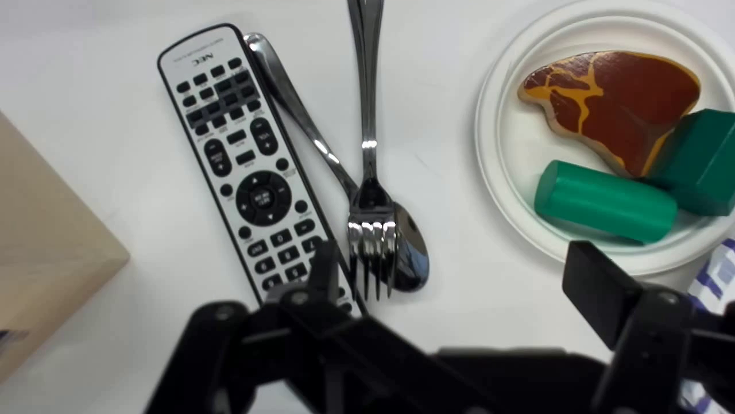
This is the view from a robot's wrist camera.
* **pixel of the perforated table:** not in view
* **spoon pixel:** column 413, row 253
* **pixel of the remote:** column 262, row 195
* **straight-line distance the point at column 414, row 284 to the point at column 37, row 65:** 26.1 cm
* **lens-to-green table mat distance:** not in this picture
